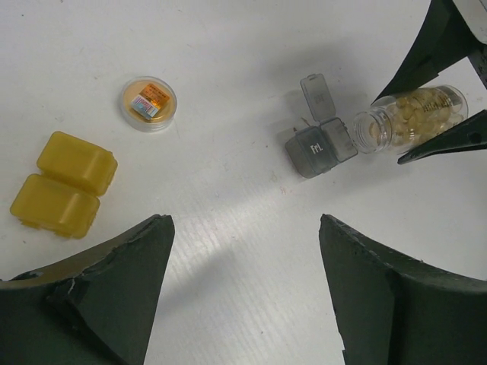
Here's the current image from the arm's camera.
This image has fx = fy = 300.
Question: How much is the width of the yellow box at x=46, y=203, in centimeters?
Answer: 2.7 centimeters

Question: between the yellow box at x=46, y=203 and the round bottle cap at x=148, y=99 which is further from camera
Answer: the round bottle cap

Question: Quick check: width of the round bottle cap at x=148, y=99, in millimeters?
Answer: 40 millimeters

